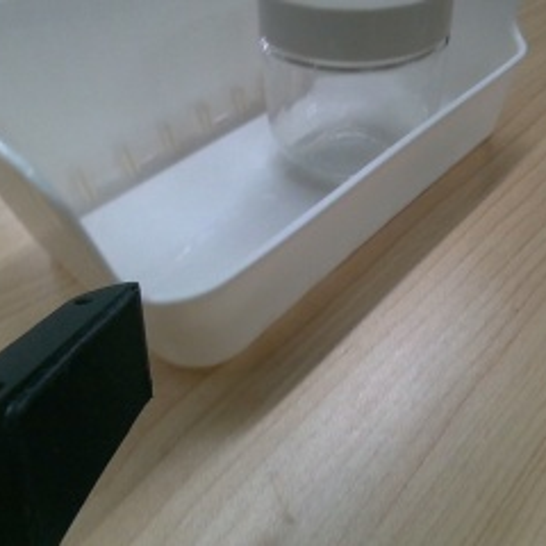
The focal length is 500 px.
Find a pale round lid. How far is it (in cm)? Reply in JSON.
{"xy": [331, 30], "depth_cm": 17.2}
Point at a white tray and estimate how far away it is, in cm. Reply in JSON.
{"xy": [94, 96], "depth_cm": 22.1}
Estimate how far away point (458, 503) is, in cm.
14.7
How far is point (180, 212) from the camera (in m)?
0.240
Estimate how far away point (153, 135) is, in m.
0.251
